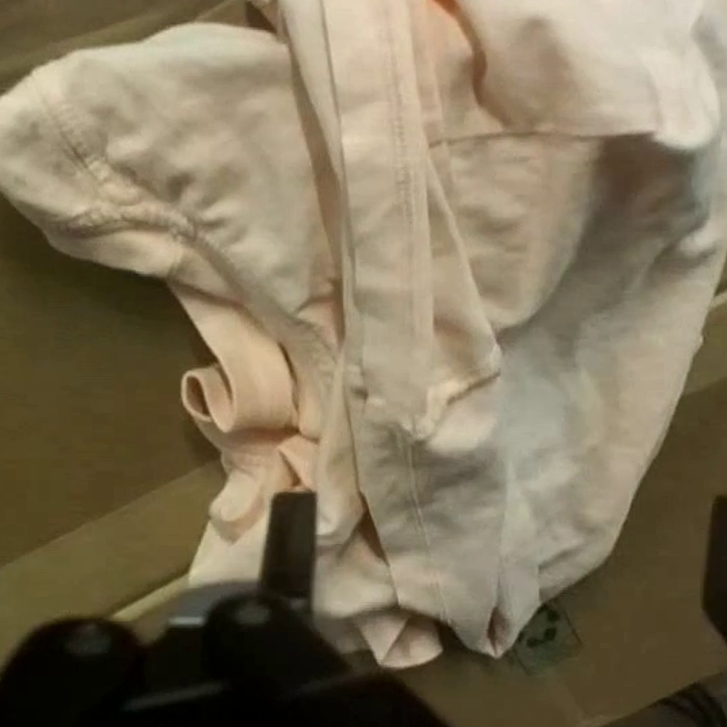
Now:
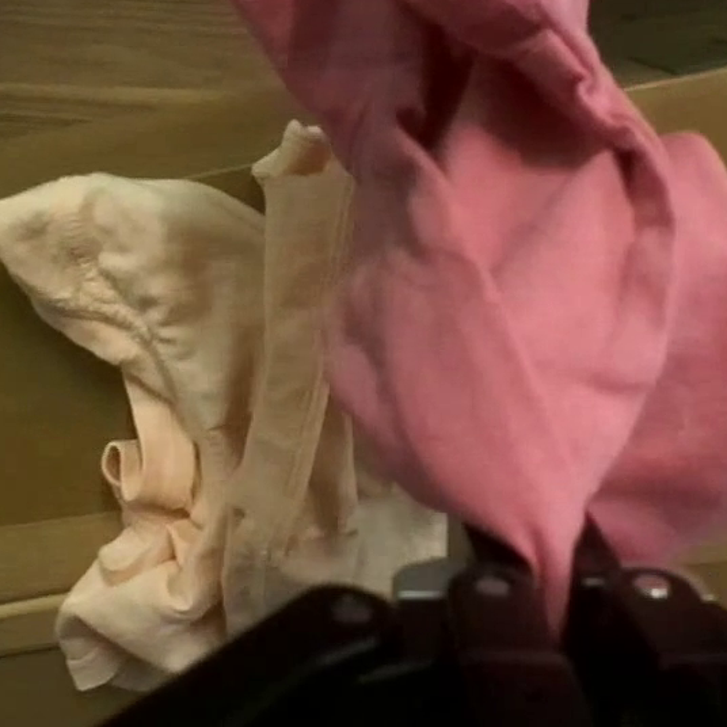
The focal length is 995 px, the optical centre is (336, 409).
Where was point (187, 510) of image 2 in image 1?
[295, 425]
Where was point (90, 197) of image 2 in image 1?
[74, 77]
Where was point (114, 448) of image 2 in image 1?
[191, 378]
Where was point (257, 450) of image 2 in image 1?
[360, 310]
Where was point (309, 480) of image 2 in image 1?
[434, 320]
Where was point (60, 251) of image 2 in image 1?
[60, 156]
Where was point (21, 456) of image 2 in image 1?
[90, 430]
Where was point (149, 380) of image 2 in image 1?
[207, 284]
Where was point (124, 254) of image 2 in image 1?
[134, 133]
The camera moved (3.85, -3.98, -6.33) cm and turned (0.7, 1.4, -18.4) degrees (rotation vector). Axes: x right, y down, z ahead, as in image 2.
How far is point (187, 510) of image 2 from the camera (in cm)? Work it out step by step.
Same point in image 1: (295, 425)
Lens distortion: small
With the camera's turn undone = (295, 425) rotated by (-0.7, -1.4, 18.4) degrees = (266, 419)
Parallax in y = 419 - 510 = -91 px
Pixels from centre = 419 - 409 = 10 px
Depth = (focal length * move down - pixels from centre * move ahead) / parallax = (995 * (-3.98) - 10 * (-6.33)) / (-91) = (-3960.1 - (-63.3)) / (-91) = -3896.8 / (-91) = 42.8 cm
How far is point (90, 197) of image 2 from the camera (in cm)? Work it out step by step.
Same point in image 1: (74, 77)
Lens distortion: small
With the camera's turn undone = (74, 77) rotated by (-0.7, -1.4, 18.4) degrees = (166, 19)
Parallax in y = 19 - 197 = -178 px
Pixels from centre = 19 - 409 = -390 px
Depth = (focal length * move down - pixels from centre * move ahead) / parallax = (995 * (-3.98) - (-390) * (-6.33)) / (-178) = (-3960.1 - 2468.7) / (-178) = -6428.8 / (-178) = 36.1 cm
